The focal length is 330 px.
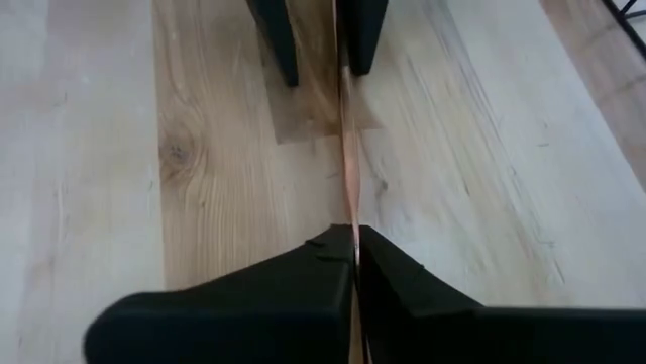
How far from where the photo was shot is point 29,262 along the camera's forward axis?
0.086m

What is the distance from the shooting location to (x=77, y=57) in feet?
0.342

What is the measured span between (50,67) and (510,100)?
0.148 m

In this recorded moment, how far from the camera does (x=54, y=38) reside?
106 millimetres

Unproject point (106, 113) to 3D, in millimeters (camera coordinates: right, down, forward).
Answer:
(-67, -21, 99)

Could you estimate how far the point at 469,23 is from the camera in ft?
0.376

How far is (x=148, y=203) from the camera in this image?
9.2cm

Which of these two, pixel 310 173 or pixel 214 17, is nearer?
pixel 310 173

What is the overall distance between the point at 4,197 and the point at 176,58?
0.062 m

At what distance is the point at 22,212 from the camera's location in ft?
0.292

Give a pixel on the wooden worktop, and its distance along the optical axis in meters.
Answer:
[101, 152], 0.095 meters

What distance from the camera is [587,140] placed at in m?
0.104

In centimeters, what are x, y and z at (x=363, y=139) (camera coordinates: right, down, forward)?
(1.1, -1.3, 9.5)

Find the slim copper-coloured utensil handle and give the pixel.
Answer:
(347,182)

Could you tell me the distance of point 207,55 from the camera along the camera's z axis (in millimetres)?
108

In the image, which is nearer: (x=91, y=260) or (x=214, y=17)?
(x=91, y=260)

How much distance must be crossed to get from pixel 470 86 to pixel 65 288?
0.129m

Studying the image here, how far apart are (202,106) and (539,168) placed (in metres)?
0.106
